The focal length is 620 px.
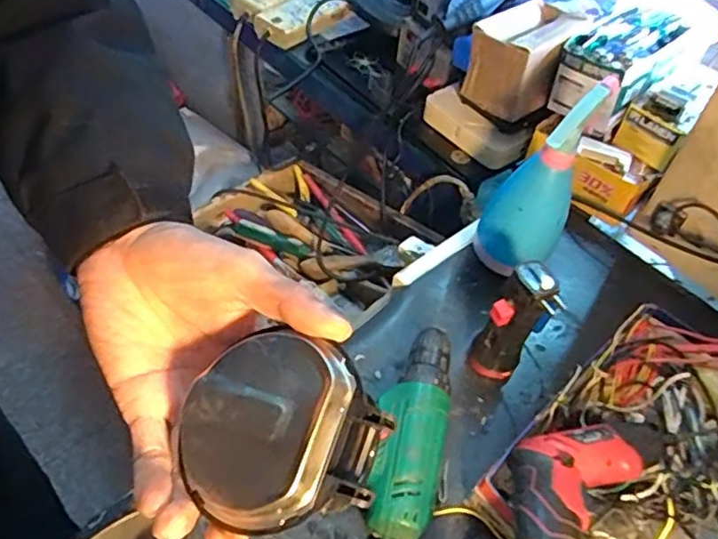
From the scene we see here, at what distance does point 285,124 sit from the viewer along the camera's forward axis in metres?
1.35

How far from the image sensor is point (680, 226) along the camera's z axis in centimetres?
68.0

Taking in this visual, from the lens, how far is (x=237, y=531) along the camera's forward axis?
257 millimetres

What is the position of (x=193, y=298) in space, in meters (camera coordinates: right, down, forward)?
(-0.083, 0.014, 0.310)

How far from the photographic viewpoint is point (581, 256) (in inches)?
27.84

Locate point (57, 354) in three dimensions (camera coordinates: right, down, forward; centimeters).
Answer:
(-70.2, 19.7, 144.5)

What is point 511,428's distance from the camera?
0.55 m

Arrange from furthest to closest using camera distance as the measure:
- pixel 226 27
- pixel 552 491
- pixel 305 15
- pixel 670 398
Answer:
pixel 226 27 → pixel 305 15 → pixel 670 398 → pixel 552 491

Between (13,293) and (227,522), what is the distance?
4.908ft

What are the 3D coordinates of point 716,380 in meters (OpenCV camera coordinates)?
(0.324, 0.100, 0.564)

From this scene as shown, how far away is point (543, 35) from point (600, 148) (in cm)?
15.5

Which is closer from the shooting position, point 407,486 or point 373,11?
point 407,486

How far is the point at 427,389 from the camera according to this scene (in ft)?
1.72

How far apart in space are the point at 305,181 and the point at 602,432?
60.4 cm

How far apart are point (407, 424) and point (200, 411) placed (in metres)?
0.25

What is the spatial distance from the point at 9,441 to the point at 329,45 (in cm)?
69.7

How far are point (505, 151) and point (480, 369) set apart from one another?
1.061 feet

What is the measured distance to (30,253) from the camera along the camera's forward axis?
1615 mm

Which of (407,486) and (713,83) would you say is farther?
(713,83)

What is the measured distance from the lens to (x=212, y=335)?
31.5 centimetres

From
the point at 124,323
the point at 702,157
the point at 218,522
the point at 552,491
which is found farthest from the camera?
the point at 702,157

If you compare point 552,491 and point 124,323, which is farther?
point 552,491

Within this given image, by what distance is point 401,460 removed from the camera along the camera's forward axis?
0.47 m
